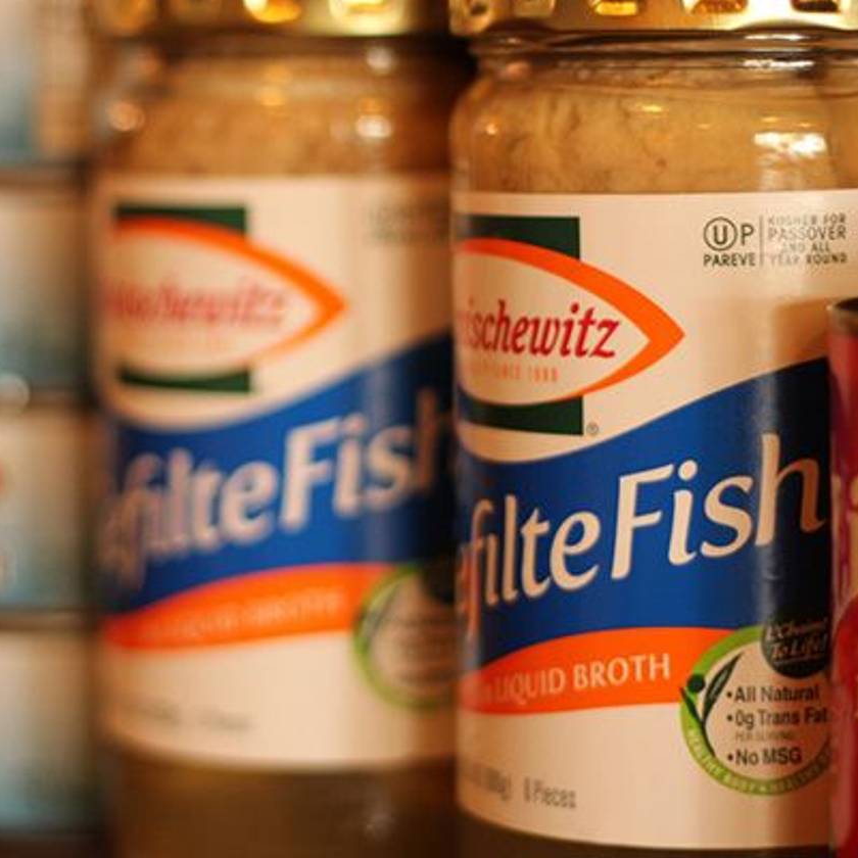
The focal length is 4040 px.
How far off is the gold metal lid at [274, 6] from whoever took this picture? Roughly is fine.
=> ~74 cm
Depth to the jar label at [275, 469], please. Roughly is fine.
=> ~75 cm
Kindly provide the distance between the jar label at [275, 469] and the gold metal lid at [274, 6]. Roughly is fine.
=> ~9 cm
